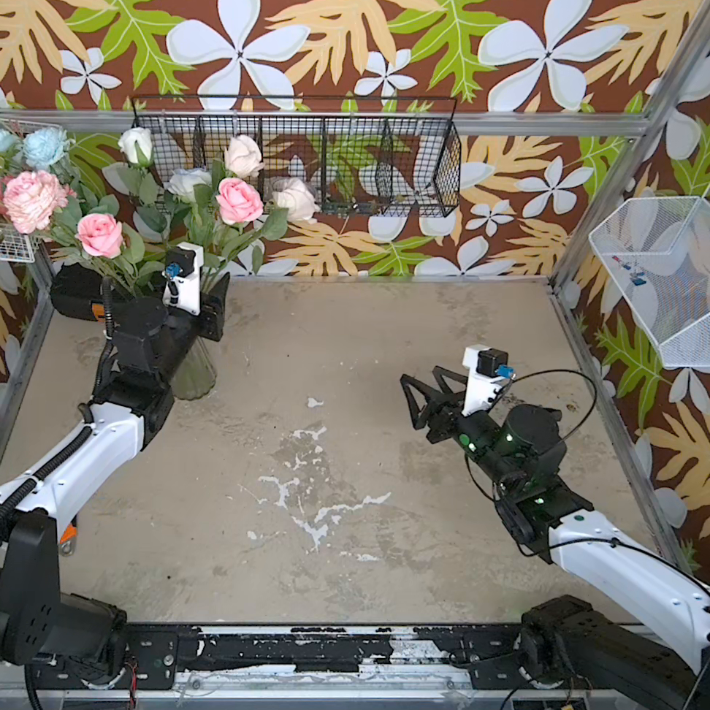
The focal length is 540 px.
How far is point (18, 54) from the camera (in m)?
0.879
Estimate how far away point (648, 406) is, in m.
0.983
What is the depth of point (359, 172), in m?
1.041
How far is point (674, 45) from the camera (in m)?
0.869
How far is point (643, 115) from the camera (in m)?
0.953
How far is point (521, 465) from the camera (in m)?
0.633
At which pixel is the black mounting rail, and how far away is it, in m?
(139, 656), 0.754 m
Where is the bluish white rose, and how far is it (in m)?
(182, 182), 0.814 m
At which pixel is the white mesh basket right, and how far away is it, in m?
(706, 289), 0.834 m
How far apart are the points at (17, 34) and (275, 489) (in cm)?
85.4
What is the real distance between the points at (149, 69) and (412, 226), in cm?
60.9
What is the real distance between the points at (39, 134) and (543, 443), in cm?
75.5
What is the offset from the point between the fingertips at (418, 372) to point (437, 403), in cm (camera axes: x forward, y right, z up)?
-9.3, 0.1, -3.4
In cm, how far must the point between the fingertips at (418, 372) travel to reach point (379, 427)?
22.2
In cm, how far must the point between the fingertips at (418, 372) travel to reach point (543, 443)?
22.6
